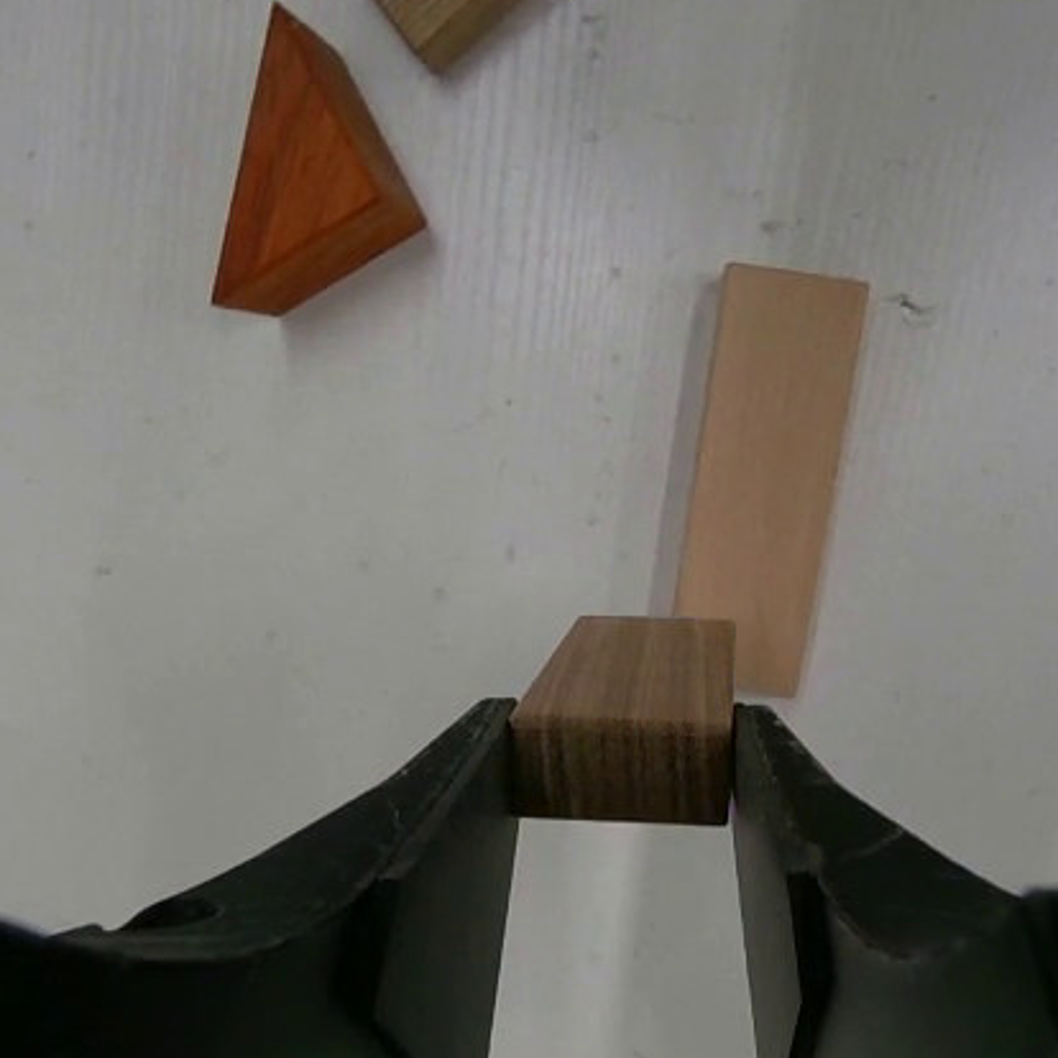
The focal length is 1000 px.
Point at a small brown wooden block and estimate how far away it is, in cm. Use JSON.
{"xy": [622, 724], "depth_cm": 13.4}
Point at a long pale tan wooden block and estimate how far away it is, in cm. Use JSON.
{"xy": [793, 325], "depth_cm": 20.3}
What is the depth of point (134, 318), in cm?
23.1
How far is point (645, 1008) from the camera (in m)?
0.253
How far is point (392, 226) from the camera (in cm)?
20.9
